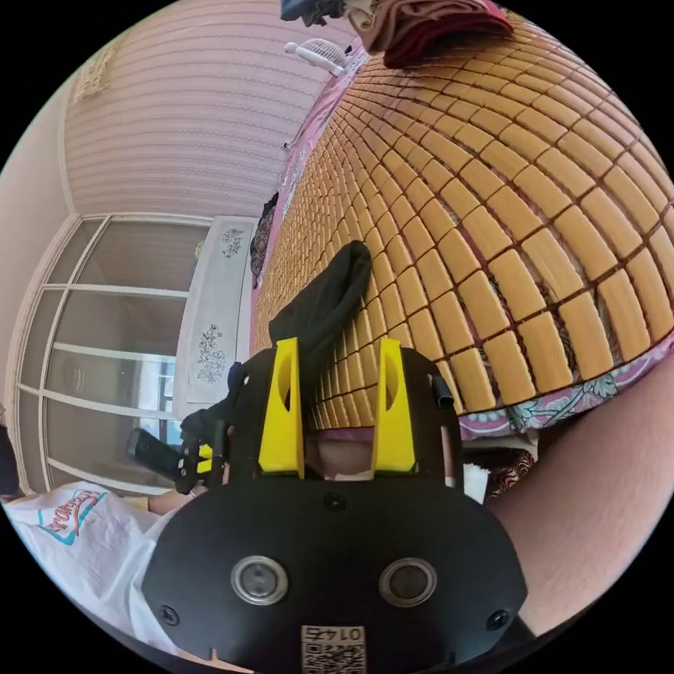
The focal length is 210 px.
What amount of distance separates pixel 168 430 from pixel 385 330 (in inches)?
67.18

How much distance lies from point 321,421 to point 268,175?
206.4 centimetres

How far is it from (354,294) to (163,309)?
1871mm

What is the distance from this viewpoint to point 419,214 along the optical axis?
15.4 cm

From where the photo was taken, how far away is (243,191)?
1591mm

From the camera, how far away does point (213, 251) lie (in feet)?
5.28

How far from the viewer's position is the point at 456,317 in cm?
12.3

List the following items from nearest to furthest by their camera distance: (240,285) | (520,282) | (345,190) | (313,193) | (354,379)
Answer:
1. (520,282)
2. (354,379)
3. (345,190)
4. (313,193)
5. (240,285)

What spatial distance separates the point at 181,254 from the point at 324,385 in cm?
222.4

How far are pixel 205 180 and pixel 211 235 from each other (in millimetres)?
550

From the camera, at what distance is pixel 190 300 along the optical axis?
4.561 ft

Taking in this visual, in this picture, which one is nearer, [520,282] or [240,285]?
[520,282]

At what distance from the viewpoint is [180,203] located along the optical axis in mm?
1504

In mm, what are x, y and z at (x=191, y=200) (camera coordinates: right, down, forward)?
(-1456, -1374, 1529)

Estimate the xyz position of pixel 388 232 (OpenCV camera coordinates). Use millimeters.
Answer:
(52, -105, 191)

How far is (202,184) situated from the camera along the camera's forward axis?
140.7 centimetres

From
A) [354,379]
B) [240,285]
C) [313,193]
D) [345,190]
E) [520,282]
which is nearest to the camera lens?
[520,282]

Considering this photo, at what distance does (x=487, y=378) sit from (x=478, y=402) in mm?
16

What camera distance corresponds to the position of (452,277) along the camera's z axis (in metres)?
0.13

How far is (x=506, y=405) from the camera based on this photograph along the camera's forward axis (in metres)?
0.09

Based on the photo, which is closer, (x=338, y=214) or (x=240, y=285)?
(x=338, y=214)

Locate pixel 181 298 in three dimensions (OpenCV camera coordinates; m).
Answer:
(-1.280, -0.322, 1.423)

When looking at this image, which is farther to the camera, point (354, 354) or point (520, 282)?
point (354, 354)
